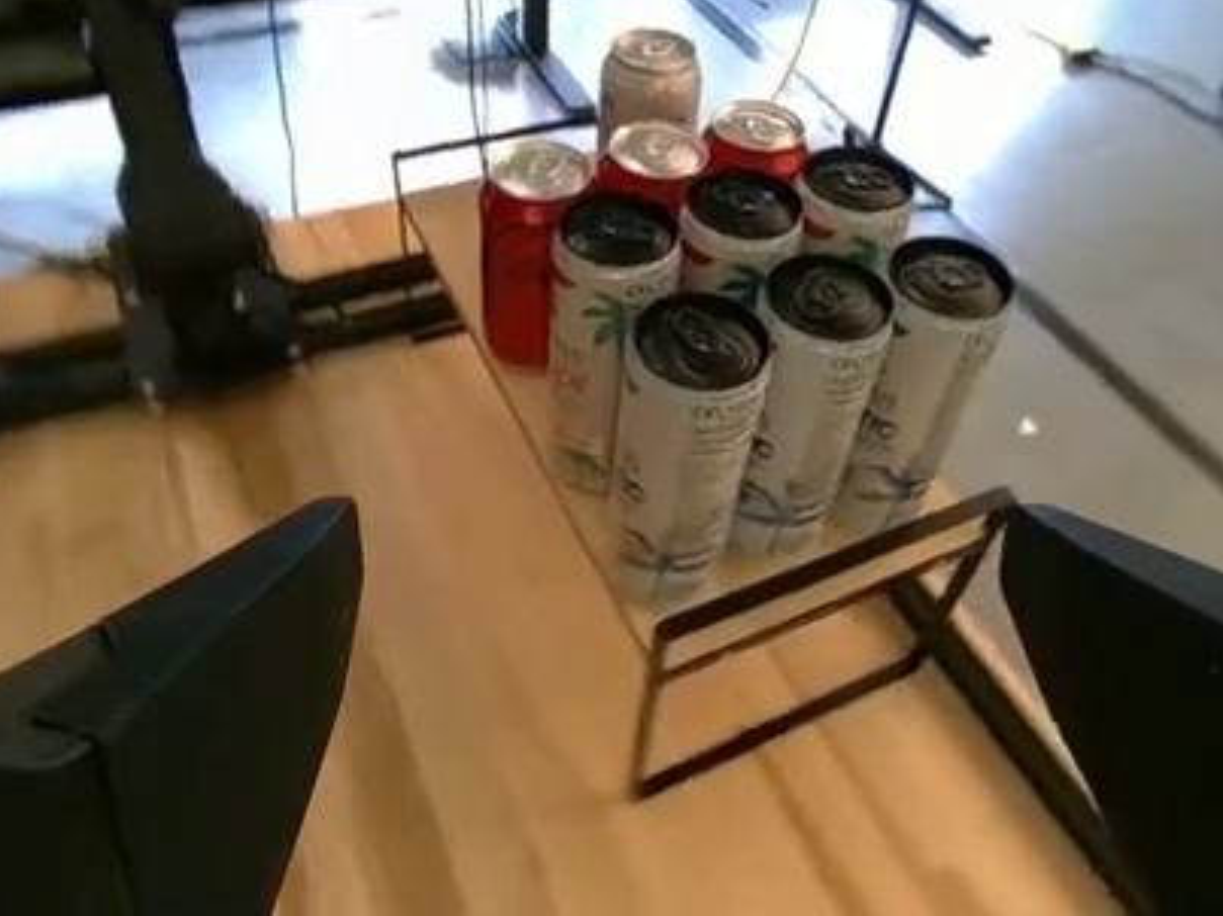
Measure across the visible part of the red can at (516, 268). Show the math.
Real size ≈ 12.6 cm
Opposite edges: (495, 352), (549, 140)
Size in the image = sqrt((549 - 495)^2 + (352 - 140)^2) = 219 px
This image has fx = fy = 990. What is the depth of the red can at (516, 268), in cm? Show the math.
Depth = focal length * real size / size in the image = 990 * 12.6 / 219 = 57.0 cm
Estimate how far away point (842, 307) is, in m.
0.41
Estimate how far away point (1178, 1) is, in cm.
353.9
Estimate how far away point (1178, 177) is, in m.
2.72
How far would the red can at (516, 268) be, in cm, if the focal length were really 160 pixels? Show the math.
Depth = focal length * real size / size in the image = 160 * 12.6 / 219 = 9.2 cm
